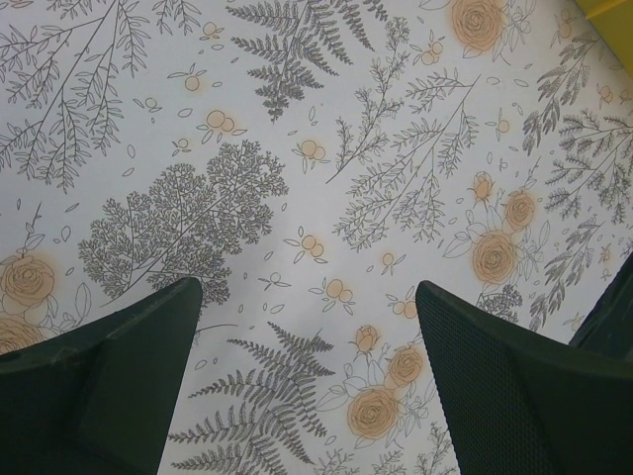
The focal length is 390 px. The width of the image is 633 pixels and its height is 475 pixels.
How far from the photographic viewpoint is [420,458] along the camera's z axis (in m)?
0.295

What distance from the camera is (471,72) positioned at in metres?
0.273

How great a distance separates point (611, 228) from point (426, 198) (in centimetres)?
17.6

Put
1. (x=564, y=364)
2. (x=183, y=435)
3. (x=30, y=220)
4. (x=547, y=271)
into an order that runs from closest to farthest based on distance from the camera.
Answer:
(x=564, y=364), (x=30, y=220), (x=183, y=435), (x=547, y=271)

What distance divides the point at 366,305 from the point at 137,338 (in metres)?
0.193

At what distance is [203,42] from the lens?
0.228 metres

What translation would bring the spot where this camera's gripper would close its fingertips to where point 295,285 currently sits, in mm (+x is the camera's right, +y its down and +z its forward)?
(-8, 11, 107)

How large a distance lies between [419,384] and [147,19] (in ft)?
0.984

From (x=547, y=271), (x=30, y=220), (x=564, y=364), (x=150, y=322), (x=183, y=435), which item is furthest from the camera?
(x=547, y=271)

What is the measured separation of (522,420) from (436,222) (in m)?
0.215

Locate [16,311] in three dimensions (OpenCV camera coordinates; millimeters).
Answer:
(-166, 40, 217)

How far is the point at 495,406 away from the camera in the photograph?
0.281ft

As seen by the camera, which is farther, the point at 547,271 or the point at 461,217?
the point at 547,271

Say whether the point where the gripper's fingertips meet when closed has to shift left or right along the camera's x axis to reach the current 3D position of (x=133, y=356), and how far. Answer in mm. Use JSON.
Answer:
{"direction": "left", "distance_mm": 42}

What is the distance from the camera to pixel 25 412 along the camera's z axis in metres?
0.060

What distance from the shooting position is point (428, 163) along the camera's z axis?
0.272 metres

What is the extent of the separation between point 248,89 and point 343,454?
25.8cm

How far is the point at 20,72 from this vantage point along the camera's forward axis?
8.12 inches

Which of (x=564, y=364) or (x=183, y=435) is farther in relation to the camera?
(x=183, y=435)

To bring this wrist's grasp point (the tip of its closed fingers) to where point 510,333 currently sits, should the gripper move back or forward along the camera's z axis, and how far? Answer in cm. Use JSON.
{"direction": "back", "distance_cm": 5.7}

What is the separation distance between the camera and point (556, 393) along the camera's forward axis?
6.4 cm

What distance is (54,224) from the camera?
0.218m

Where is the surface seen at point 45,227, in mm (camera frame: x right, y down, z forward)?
(-148, -8, 217)

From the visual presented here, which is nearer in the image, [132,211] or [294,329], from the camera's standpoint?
[132,211]

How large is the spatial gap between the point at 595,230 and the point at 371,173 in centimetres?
20.5

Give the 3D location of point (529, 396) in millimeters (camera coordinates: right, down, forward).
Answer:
(42, 29, 72)

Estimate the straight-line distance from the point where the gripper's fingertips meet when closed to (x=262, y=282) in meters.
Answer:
0.106
